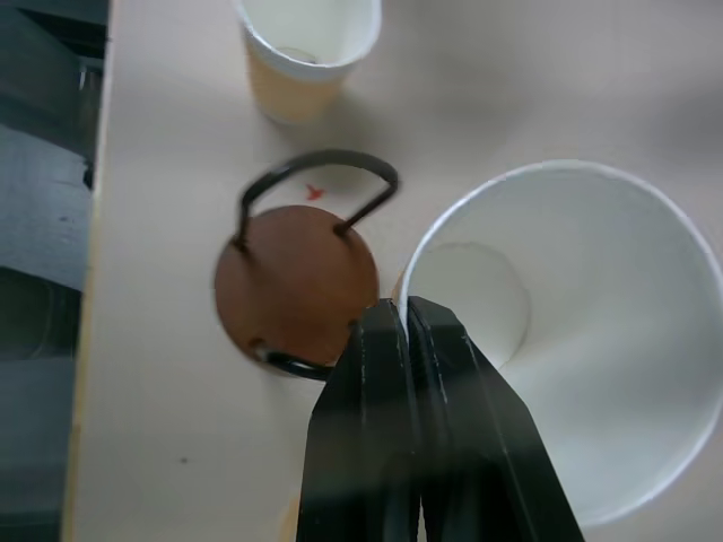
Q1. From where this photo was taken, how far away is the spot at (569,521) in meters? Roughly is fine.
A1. about 0.05 m

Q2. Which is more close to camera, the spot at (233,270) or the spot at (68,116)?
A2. the spot at (233,270)

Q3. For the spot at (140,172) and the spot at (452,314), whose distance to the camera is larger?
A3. the spot at (140,172)

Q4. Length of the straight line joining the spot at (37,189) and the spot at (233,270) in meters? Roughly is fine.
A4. about 0.86 m

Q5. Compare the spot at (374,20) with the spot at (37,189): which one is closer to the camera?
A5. the spot at (374,20)

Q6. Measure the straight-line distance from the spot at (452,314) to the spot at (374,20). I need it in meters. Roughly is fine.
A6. about 0.20 m

